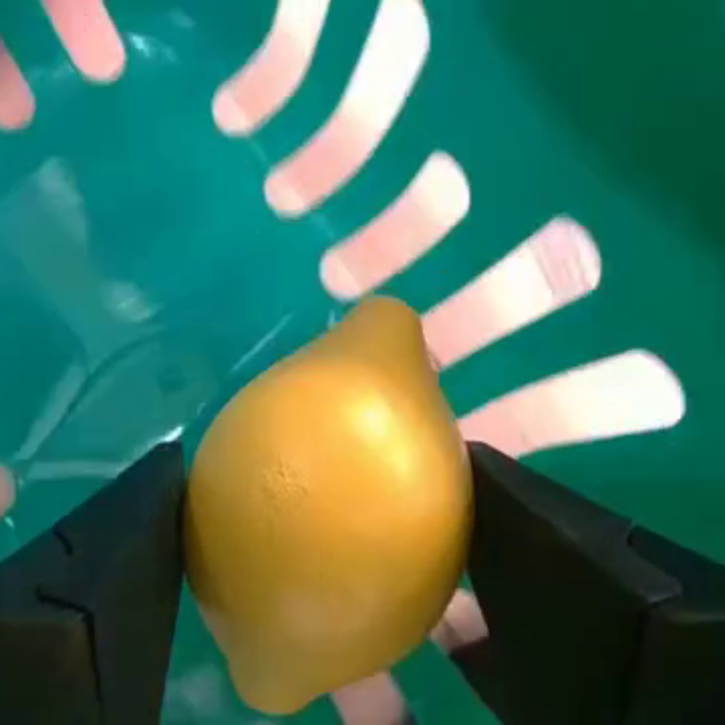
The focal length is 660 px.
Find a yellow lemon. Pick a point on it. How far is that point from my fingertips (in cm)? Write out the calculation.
Where the fingertips would meet: at (338, 472), depth ≈ 10.9 cm
Yellow lemon: at (329, 476), depth ≈ 8.6 cm
Forward = object depth − fingertip depth = 8.6 − 10.9 = -2.3 cm
Right of the fingertips ≈ -0.3 cm
Down from the fingertips ≈ -0.3 cm
Distance = √(forward² + right² + down²) = √((-2.3)² + (-0.3)² + (-0.3)²) = 2.3 cm
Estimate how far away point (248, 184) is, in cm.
18.6
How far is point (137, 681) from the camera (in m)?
0.079
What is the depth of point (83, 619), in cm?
6.2
